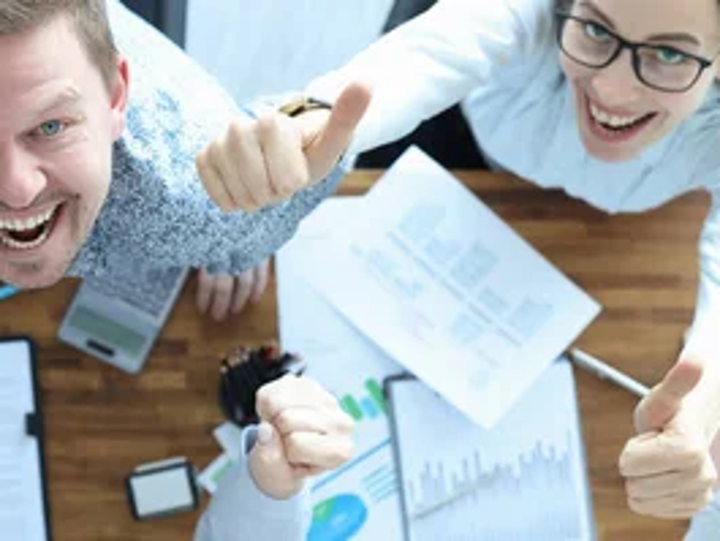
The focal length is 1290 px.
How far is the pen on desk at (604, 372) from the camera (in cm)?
153.5
